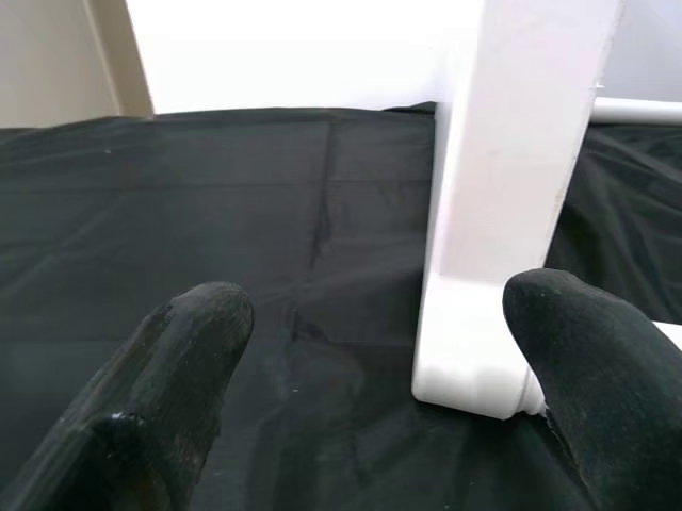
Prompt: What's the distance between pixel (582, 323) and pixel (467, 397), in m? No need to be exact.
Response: They're about 0.13 meters apart.

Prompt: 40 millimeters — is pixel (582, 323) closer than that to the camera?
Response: no

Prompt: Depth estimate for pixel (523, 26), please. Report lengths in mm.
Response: Its depth is about 129 millimeters.

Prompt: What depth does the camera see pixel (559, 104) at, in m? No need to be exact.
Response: 0.14 meters from the camera.

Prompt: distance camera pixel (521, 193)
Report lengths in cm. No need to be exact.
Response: I'd say 15 centimeters.

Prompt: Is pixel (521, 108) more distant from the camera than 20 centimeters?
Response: no

